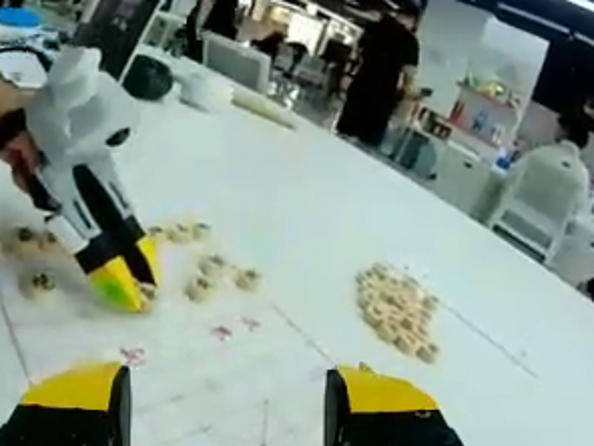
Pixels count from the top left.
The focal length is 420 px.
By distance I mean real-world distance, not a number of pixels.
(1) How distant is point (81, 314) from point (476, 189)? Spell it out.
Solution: One hundred thirty inches.
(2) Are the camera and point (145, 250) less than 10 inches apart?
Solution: No.
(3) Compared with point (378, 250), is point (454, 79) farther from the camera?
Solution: Yes.
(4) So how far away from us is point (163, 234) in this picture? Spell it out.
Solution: Seventeen inches.
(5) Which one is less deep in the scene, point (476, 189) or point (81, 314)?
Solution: Point (81, 314).
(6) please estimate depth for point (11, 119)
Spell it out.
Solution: Eleven inches.
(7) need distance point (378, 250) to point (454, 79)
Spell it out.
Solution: One hundred sixty-seven inches.
